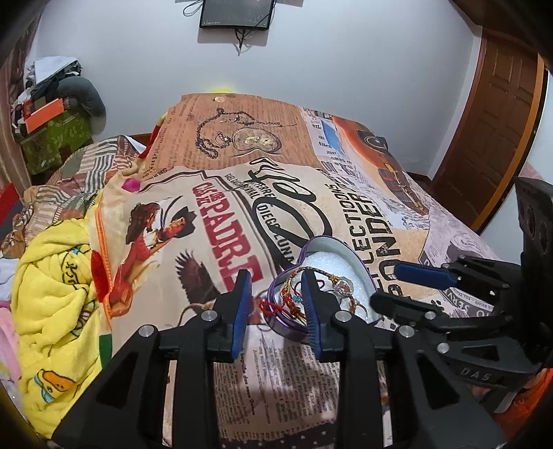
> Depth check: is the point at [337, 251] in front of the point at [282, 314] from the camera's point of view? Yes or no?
No.
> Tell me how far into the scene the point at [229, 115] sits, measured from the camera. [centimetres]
54.1 centimetres.
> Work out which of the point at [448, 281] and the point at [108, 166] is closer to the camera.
The point at [448, 281].
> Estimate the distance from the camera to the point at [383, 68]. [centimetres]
108.2 centimetres.
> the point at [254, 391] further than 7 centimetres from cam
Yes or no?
Yes.
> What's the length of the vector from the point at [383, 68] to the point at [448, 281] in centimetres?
162.6 centimetres.
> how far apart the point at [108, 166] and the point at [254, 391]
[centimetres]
85.9 centimetres.
